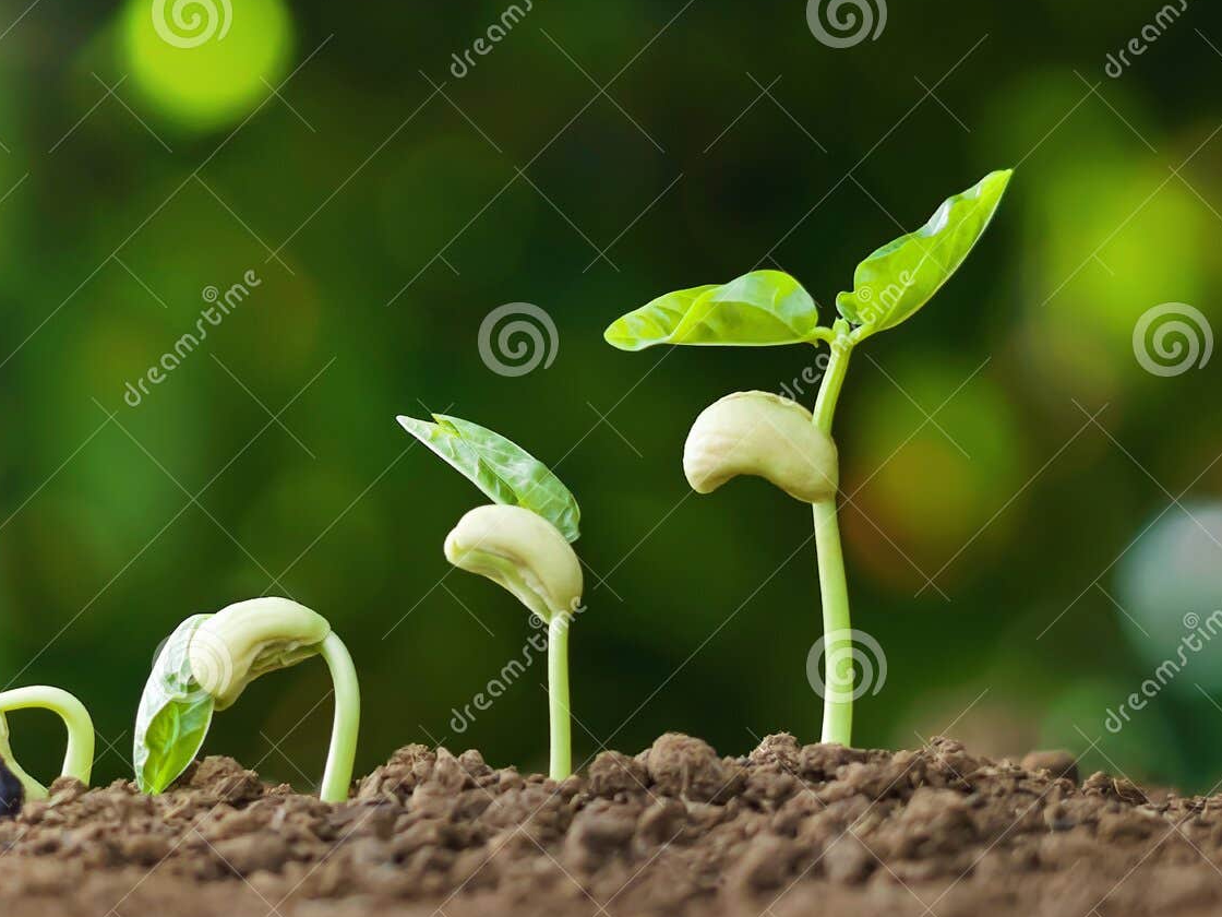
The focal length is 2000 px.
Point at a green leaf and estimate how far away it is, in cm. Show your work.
Position in the image: (722, 316)
Edge pixels: (606, 330), (815, 304)
Apparent span = sqrt((815 - 606)^2 + (330 - 304)^2) = 211 px
Physical span: about 2.3 cm
Depth = focal length * physical span / apparent span = 2000 * 2.3 / 211 = 21.8 cm
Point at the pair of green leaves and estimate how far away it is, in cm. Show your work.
Position in the image: (797, 307)
Edge pixels: (614, 345), (992, 219)
Apparent span = sqrt((992 - 614)^2 + (345 - 219)^2) = 398 px
Physical span: about 4.3 cm
Depth = focal length * physical span / apparent span = 2000 * 4.3 / 398 = 21.6 cm
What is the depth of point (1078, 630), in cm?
29.5
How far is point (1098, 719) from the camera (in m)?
0.296
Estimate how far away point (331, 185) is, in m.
0.297
